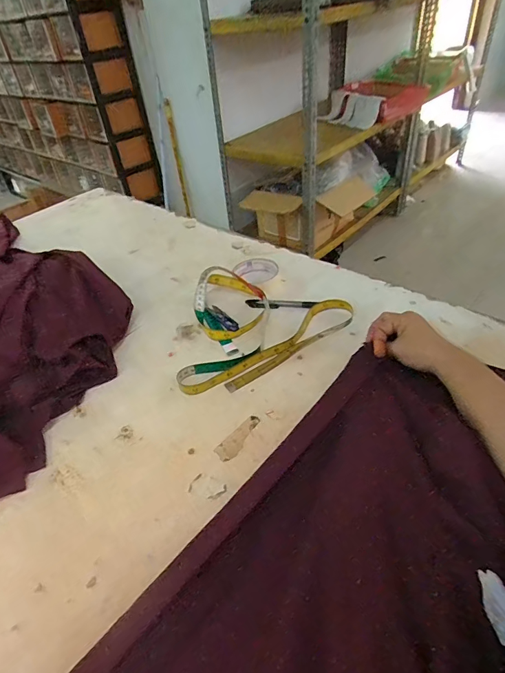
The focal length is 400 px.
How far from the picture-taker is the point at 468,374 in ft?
1.401

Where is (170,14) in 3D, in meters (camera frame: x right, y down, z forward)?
(-0.332, -1.300, 1.604)

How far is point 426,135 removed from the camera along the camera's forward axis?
233.6 cm

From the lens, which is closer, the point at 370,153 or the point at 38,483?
the point at 38,483

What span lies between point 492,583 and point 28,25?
8.494 ft

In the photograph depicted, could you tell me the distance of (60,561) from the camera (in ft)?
1.251

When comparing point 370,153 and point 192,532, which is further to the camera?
point 370,153

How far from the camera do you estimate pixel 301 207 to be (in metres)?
1.717

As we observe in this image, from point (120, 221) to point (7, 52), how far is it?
6.420ft

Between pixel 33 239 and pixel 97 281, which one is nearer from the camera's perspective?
pixel 97 281

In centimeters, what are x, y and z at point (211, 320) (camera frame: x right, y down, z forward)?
(-6.6, -2.6, 63.6)

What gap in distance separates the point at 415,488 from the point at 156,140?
2.141 m

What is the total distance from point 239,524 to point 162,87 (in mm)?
2020

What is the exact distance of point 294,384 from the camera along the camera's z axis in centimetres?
51.6

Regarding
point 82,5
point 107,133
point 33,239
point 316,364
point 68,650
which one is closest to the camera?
point 68,650

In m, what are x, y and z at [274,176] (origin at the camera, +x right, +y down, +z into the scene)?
(0.096, -0.707, 1.756)

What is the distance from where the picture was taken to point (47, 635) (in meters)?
0.338

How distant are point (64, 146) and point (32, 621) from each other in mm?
2477

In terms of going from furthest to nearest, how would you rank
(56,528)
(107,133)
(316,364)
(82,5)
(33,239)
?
1. (107,133)
2. (82,5)
3. (33,239)
4. (316,364)
5. (56,528)

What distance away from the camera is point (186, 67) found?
1.709 m

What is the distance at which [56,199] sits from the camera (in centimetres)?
131.3

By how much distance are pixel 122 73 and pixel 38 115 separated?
0.688 m

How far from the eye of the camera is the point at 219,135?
177.9 centimetres
